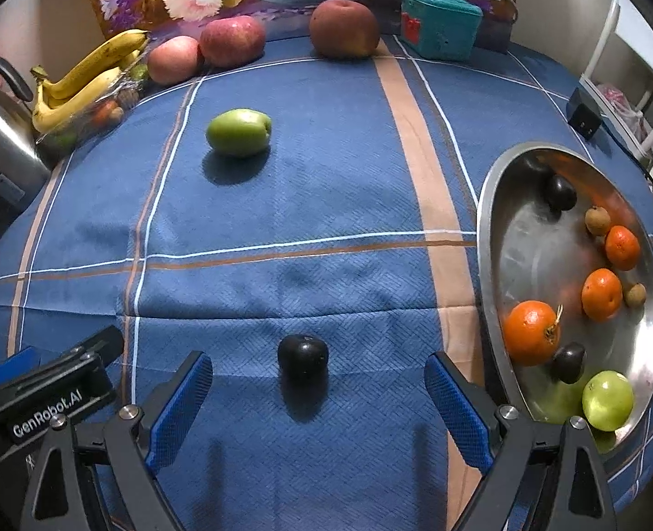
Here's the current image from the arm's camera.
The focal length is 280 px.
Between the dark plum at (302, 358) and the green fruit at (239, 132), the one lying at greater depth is the green fruit.
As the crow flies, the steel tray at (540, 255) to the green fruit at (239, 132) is 8.8 in.
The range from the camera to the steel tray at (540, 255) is 6.0 in.
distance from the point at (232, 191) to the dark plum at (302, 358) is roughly 4.8 in
